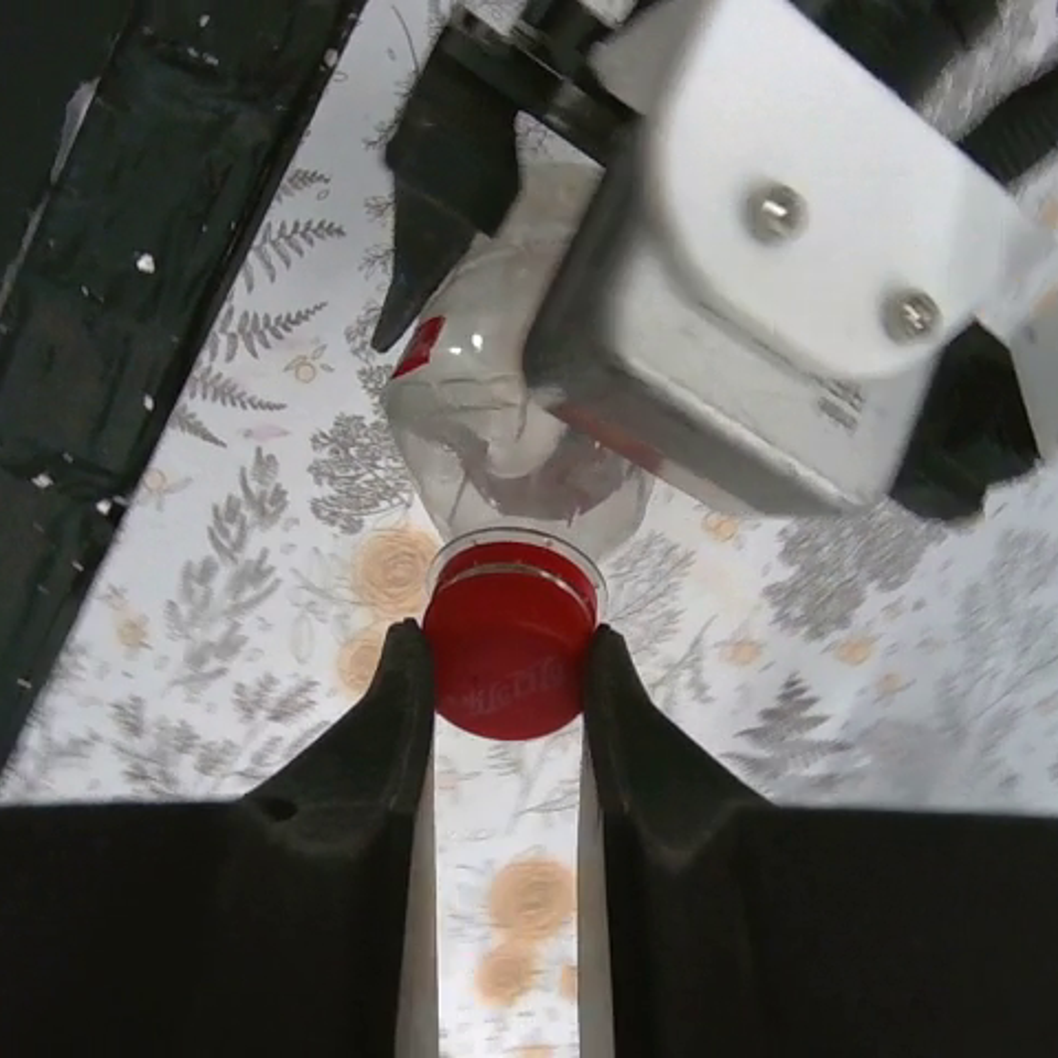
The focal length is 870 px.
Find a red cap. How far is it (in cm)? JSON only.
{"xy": [510, 622], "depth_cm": 13.1}
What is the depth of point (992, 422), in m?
0.101
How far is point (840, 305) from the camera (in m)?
0.091
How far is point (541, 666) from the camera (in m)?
0.133
